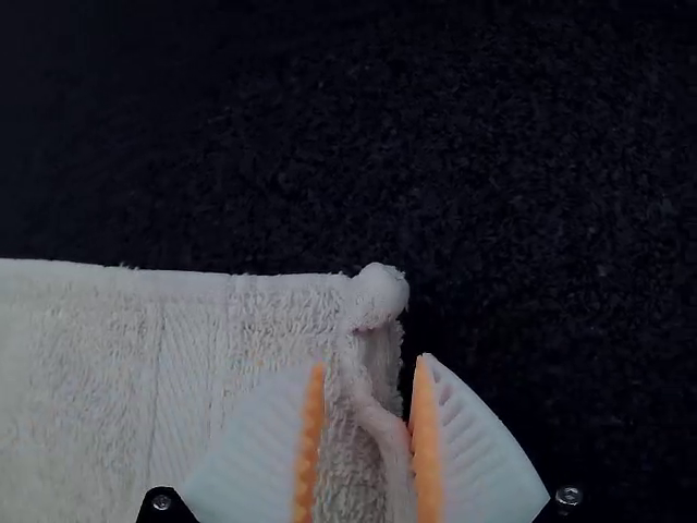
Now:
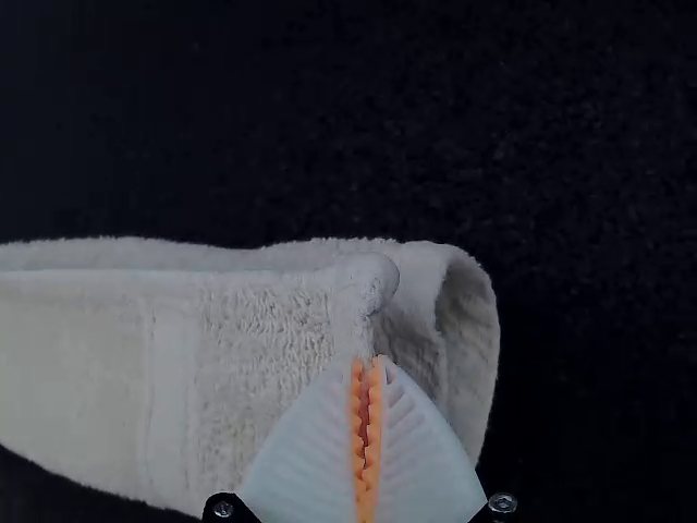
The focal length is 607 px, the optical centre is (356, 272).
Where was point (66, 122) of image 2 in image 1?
out of view
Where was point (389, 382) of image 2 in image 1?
moved
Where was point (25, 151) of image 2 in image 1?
out of view
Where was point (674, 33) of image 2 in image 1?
out of view
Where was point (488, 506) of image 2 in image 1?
on the gripper
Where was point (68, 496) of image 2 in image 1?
out of view
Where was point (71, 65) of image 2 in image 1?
out of view
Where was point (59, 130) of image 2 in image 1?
out of view
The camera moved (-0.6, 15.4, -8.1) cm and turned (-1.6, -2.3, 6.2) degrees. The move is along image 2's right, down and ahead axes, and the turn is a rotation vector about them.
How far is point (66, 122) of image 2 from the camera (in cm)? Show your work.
In image 1: out of view, so can't triangulate
Depth by eye ~ 27.7 cm
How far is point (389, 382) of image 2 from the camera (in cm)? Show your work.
In image 1: it moved, so can't triangulate
Depth by eye ~ 11.3 cm
